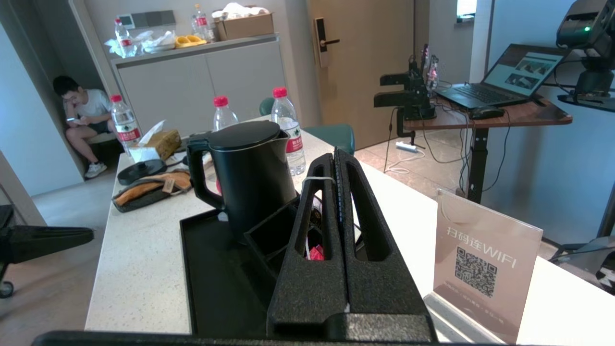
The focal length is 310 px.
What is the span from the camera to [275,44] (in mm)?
2085

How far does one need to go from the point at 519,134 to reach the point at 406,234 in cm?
122.4

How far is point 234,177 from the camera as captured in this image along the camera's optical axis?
500 millimetres

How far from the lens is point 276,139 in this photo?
497 millimetres

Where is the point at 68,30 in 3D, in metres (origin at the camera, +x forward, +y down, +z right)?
(3.088, -1.453, -2.419)

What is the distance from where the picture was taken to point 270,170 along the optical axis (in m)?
0.506

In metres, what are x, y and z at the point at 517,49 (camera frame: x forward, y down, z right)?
(1.255, -0.513, 0.844)

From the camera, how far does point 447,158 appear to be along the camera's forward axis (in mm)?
2417

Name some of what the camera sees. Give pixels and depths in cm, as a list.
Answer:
- matte black kettle [247, 173]: 49.4 cm

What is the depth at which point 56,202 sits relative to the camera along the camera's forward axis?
288.9cm

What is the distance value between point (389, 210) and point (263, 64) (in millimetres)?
1779

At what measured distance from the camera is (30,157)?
9.523 ft

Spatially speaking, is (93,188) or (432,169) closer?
(432,169)

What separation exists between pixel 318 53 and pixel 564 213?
6.053 ft

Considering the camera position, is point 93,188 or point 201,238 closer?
point 201,238

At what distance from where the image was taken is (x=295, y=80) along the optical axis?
250.5 centimetres

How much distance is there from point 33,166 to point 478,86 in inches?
147.43

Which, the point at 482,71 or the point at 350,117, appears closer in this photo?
the point at 482,71
